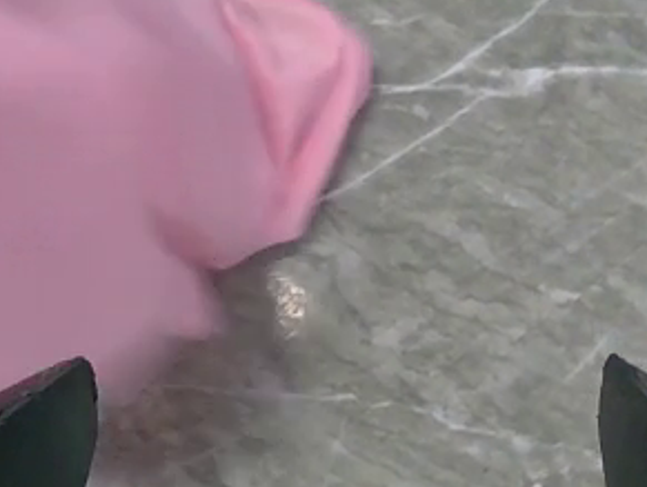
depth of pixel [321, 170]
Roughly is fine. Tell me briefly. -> The camera sees pixel [321, 170] at a depth of 0.39 m.
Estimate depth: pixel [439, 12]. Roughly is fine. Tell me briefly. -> The camera's distance to pixel [439, 12] comes out to 0.42 m.
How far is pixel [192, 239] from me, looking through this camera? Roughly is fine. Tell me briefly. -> The camera's distance to pixel [192, 239] comes out to 0.36 m.
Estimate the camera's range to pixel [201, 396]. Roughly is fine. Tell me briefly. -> Along the camera's viewing axis, pixel [201, 396] is 0.37 m out.
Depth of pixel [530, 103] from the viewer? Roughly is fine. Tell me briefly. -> The distance between the lens and pixel [530, 103] is 0.40 m.
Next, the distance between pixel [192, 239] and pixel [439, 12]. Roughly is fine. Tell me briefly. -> The straight-line distance between pixel [192, 239] and pixel [439, 12] is 0.17 m.
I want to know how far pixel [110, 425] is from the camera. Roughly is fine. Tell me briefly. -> Pixel [110, 425] has a depth from the camera of 0.37 m.
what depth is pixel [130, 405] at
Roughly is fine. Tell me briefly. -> Pixel [130, 405] is at a depth of 0.37 m.
